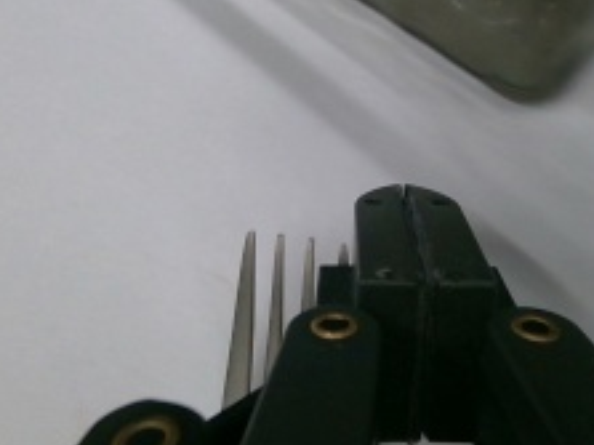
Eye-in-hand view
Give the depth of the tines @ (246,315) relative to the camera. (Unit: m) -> Roughly 0.116 metres.
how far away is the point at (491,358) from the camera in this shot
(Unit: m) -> Roughly 0.066 metres.
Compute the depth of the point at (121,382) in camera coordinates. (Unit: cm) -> Roughly 12.0 centimetres.
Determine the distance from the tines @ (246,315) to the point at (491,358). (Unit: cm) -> Roughly 5.9 centimetres.
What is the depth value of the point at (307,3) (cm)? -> Roughly 14.8 centimetres.
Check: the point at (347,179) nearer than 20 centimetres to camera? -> Yes.
